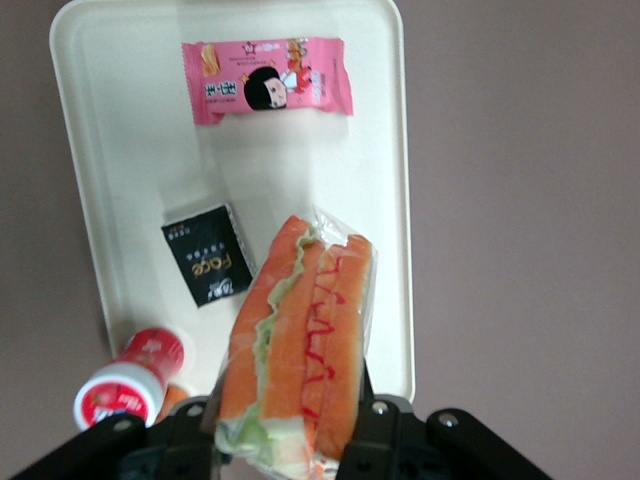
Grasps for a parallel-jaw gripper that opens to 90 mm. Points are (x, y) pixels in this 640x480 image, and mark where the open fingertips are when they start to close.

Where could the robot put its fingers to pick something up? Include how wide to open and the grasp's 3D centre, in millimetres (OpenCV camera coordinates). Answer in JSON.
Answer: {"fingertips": [[268, 34], [276, 128]], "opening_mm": 70, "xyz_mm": [-40, -123, 299]}

